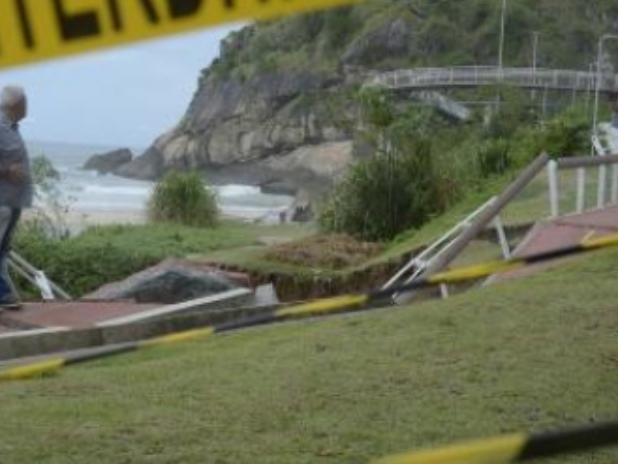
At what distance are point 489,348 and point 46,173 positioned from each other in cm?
1172

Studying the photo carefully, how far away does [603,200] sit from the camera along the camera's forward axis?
1466 cm

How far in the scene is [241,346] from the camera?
5850 millimetres

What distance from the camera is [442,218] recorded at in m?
15.1

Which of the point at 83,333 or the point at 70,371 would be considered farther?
the point at 83,333

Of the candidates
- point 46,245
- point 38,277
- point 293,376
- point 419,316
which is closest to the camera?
point 293,376

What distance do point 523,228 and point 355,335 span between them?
749 centimetres

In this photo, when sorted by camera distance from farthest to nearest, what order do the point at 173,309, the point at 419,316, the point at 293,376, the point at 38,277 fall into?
the point at 38,277
the point at 173,309
the point at 419,316
the point at 293,376

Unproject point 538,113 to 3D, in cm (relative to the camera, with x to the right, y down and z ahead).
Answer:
(980, -511, 4492)

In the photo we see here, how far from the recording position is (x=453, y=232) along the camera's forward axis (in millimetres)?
10538

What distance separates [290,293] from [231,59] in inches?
2279

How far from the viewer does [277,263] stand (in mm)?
12524

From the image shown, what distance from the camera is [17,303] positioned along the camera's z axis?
8023mm

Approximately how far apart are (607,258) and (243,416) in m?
4.69

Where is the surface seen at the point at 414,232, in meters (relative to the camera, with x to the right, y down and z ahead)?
(1.57, -0.01, 15.60)

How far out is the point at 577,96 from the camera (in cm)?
6466

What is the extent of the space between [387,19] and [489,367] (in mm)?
75654

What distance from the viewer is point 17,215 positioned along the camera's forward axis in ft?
24.6

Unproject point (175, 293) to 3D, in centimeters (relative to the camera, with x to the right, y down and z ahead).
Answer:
(-130, 60, 991)

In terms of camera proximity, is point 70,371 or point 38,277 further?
point 38,277

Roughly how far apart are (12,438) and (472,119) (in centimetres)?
3644

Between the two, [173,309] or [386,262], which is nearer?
[173,309]

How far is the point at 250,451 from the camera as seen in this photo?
3.70 metres
